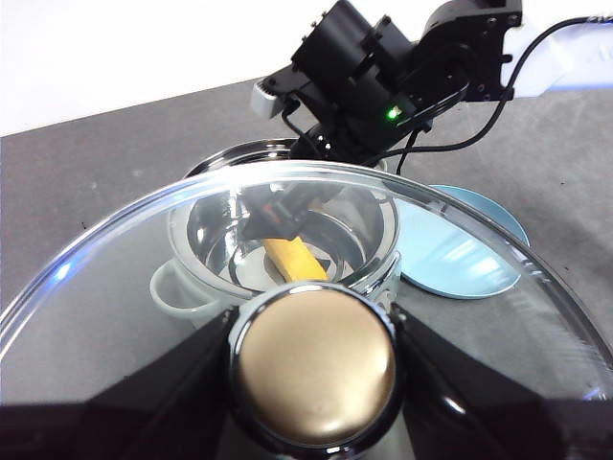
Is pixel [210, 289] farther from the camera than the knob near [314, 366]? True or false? true
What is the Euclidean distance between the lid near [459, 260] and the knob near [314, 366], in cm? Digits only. 51.1
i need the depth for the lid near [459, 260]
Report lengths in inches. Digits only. 22.5
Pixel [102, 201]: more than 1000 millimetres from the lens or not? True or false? false
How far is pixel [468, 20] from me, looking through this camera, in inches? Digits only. 11.8
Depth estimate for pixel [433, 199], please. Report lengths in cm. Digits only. 18.8
